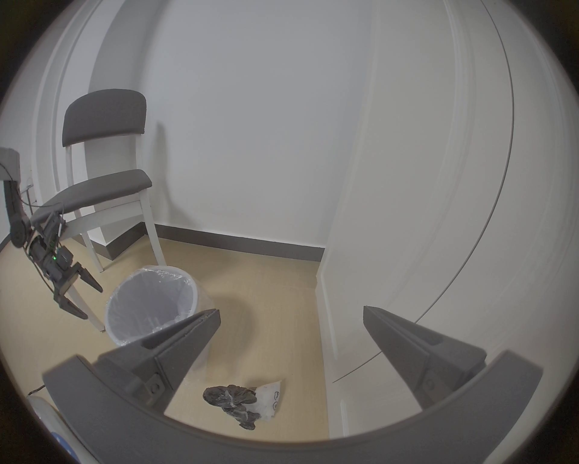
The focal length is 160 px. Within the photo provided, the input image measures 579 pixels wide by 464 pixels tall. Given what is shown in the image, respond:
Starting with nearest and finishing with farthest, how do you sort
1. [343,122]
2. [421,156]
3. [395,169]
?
1. [421,156]
2. [395,169]
3. [343,122]

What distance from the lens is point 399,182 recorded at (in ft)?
0.663

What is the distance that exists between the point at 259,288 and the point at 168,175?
70.4cm

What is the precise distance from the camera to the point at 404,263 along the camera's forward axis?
17.5 centimetres

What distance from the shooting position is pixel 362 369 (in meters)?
0.195

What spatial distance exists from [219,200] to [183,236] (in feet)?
1.126

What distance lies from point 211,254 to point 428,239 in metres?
0.851

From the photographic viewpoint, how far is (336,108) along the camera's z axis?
1.637 ft

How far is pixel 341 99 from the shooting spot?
0.478m

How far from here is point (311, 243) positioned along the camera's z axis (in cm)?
79.8

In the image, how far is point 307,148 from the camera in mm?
585

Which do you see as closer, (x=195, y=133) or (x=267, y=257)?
(x=195, y=133)

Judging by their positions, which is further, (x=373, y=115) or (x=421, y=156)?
(x=373, y=115)

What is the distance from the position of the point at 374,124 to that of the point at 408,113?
0.123 metres

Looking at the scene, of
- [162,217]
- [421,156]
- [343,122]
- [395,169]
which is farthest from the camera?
[162,217]

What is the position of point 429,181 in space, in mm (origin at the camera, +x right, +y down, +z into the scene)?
(170, -62, 143)

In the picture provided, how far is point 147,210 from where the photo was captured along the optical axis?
1.106 ft

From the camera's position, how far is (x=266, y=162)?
0.615 metres

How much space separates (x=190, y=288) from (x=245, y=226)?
47.8 centimetres

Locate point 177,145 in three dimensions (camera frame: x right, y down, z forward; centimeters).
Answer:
(-51.6, -40.0, 56.4)

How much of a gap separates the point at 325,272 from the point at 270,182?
0.430 meters

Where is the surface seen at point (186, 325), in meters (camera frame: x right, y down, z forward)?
(-0.050, 0.045, 0.061)

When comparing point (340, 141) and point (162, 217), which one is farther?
point (162, 217)
